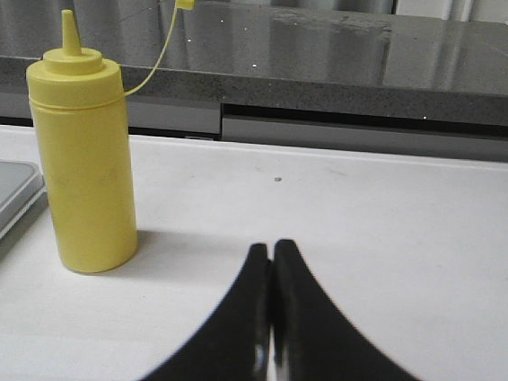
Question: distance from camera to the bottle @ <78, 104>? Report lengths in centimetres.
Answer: Maybe 29.5 centimetres.

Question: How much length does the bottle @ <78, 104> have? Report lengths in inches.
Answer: Somewhere around 7.7 inches.

